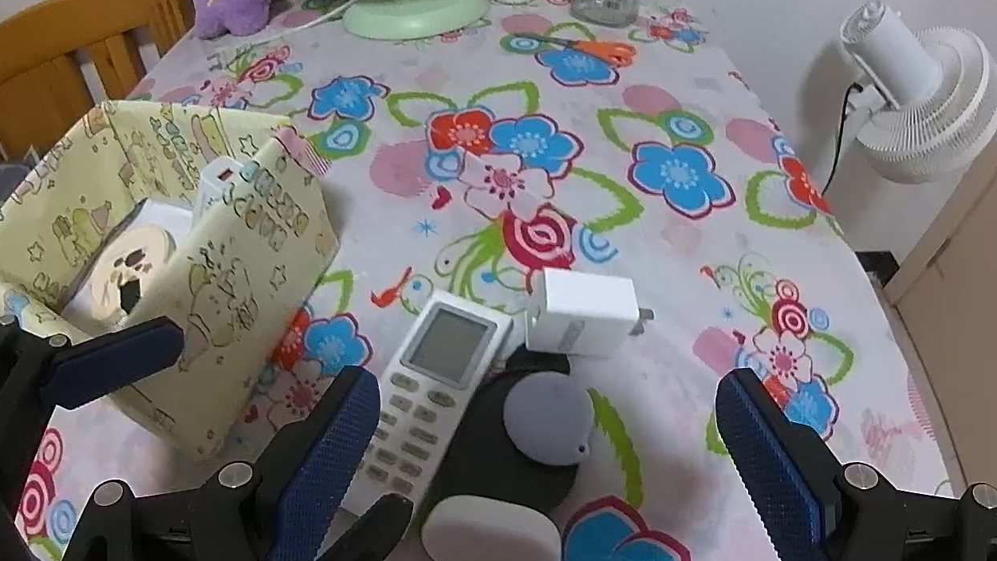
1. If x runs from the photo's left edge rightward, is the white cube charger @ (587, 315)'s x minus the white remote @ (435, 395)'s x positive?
Yes
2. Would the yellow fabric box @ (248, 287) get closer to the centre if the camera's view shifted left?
Yes
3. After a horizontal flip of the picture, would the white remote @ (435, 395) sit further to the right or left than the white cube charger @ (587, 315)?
Right
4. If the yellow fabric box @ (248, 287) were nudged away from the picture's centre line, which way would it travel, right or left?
Left
